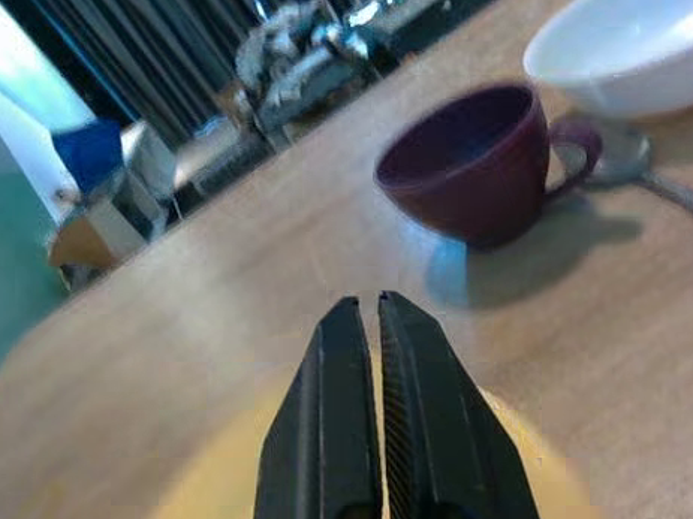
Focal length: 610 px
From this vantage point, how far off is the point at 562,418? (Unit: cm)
Approximately 23.4 centimeters.
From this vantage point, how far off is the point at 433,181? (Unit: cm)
Approximately 29.4 centimeters.
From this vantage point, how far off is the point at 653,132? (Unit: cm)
Approximately 33.1 centimeters.
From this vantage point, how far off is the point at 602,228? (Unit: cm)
Approximately 30.3 centimeters.
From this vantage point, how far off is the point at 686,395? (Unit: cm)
Approximately 21.6 centimeters.
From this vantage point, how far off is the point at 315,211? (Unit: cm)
Approximately 51.1 centimeters.
